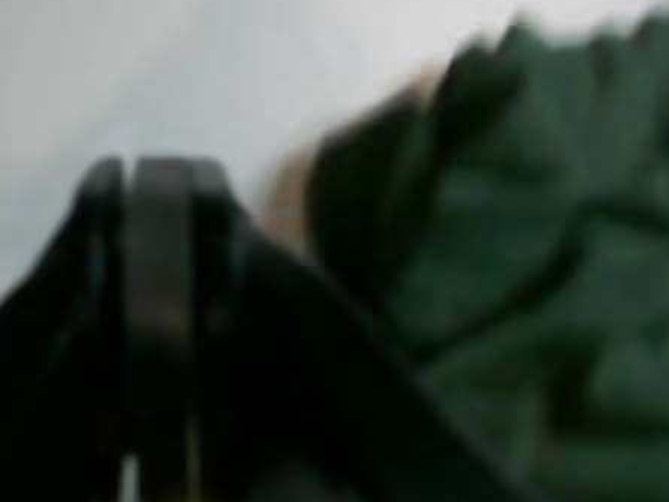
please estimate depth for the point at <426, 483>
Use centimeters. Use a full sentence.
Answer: The point at <426, 483> has a depth from the camera of 6.7 cm.
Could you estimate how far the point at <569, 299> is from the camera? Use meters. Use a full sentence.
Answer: Along the camera's viewing axis, the point at <569, 299> is 0.246 m out.
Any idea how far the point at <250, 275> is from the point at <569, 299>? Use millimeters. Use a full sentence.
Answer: The estimated distance from the point at <569, 299> to the point at <250, 275> is 169 mm.
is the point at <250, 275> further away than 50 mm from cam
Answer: Yes.
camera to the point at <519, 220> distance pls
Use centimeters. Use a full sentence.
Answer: The distance from the camera to the point at <519, 220> is 25.4 cm.
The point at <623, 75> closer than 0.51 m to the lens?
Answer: Yes.
